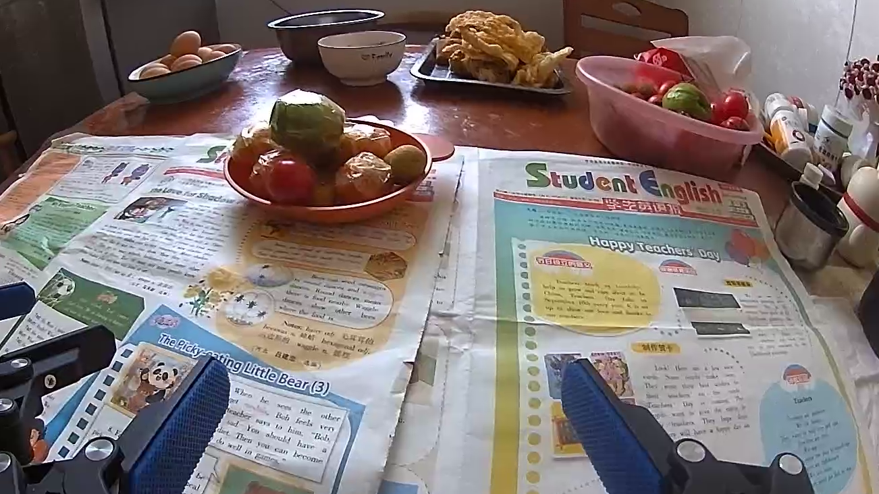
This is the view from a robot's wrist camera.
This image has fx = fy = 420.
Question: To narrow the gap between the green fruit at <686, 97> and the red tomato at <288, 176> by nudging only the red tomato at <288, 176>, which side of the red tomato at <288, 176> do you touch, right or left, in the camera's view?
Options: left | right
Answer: left

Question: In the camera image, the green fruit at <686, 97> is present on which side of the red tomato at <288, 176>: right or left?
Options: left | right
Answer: right

